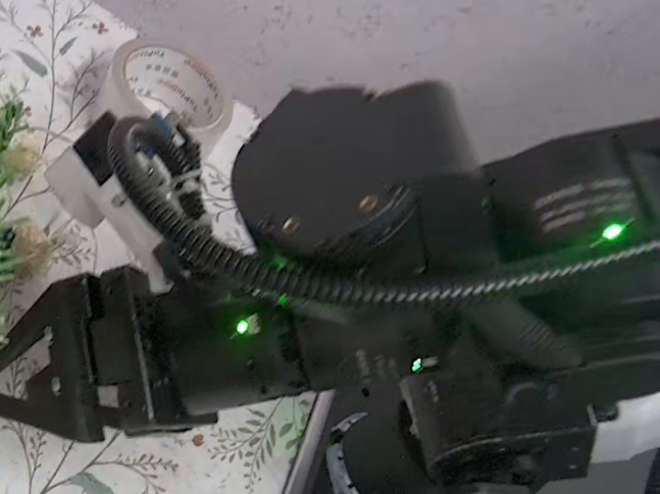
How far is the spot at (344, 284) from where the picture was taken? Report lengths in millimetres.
Around 220 millimetres.
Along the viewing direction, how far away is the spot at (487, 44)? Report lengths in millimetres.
Approximately 646 millimetres.
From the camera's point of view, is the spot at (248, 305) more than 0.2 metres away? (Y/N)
Y.
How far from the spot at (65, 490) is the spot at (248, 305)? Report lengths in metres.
It's about 0.15 metres.
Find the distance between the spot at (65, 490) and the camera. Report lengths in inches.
Somewhere near 14 inches.
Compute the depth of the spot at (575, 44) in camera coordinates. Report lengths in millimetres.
About 637 millimetres from the camera.
